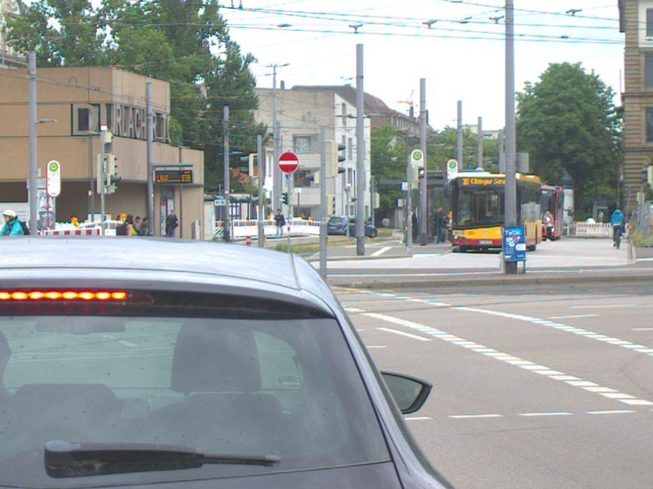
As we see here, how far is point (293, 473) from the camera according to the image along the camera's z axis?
427 cm

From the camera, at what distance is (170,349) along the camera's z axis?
15.5ft

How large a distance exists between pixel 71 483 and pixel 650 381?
63.4 feet

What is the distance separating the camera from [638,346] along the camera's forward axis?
28.4 metres

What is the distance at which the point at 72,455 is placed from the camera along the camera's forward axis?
14.0 ft

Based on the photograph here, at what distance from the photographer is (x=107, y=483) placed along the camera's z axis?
4233 mm

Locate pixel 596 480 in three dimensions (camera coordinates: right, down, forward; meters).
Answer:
(1.63, 1.42, 14.60)

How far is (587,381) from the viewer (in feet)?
75.7

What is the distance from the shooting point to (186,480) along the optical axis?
4.42 m

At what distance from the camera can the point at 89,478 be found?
4304 millimetres

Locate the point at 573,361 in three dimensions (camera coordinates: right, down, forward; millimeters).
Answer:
(2671, 1259, 26092)

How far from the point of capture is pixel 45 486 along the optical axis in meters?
4.16

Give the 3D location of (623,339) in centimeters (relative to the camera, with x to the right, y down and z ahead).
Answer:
(365, 117, 2978)
